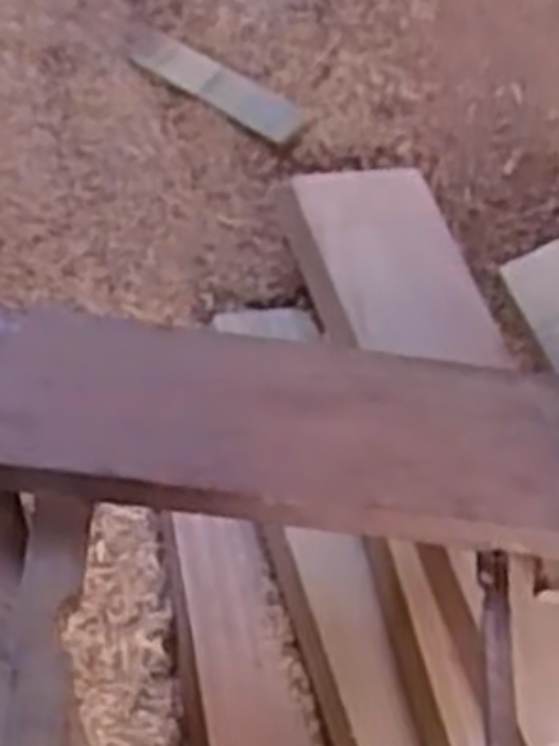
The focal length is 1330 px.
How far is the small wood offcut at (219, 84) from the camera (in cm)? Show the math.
Edge pixels: (137, 41), (301, 135)
Actual size ≈ 15.8 cm
Size in pixels = sqrt((301 - 137)^2 + (135 - 41)^2) = 189 px
Distance = focal length * actual size / size in pixels = 1330 * 15.8 / 189 = 111.2 cm
